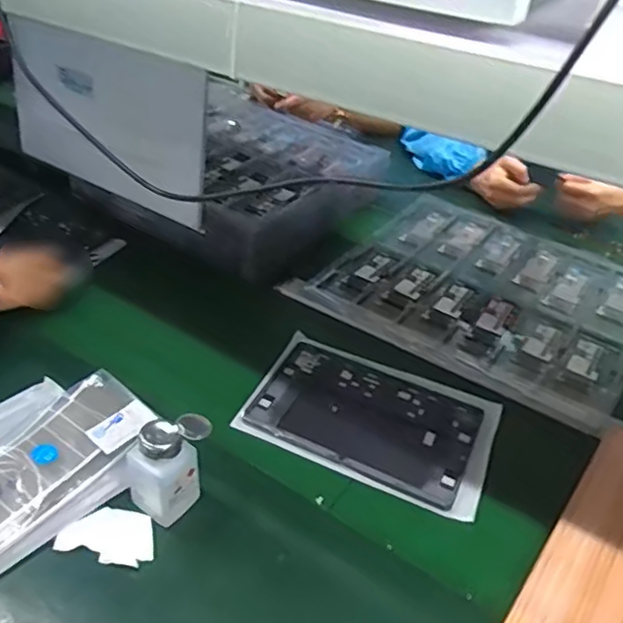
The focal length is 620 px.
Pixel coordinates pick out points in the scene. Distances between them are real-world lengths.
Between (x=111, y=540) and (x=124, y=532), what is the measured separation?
0.047 ft

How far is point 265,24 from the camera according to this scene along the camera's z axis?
16.80 inches

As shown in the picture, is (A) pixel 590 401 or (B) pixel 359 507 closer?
(B) pixel 359 507

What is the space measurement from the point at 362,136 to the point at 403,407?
911 mm

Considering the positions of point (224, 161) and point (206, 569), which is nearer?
point (206, 569)

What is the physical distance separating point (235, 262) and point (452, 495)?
0.482 metres

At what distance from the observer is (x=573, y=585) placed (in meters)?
0.573

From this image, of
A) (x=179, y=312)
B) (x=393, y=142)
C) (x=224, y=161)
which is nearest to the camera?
(x=179, y=312)

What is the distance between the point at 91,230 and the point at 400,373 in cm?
57.1

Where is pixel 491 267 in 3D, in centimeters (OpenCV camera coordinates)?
(29.3, -7.1, 104.9)

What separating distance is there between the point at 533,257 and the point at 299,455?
60.4cm

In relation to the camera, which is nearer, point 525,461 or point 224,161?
point 525,461

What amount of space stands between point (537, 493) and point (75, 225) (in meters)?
0.831

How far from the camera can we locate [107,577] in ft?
1.844

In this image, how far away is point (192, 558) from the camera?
0.578 meters

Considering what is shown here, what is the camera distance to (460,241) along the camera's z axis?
110.8 centimetres

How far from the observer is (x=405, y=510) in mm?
662

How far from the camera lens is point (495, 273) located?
1039mm

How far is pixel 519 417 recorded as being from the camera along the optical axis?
77.7cm

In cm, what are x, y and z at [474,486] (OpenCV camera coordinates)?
(17.8, 19.2, 68.9)

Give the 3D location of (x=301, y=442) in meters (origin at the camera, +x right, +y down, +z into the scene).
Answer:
(-0.012, 0.154, 0.722)

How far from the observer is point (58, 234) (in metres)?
1.054

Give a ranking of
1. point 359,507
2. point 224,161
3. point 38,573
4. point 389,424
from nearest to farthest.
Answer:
point 38,573, point 359,507, point 389,424, point 224,161
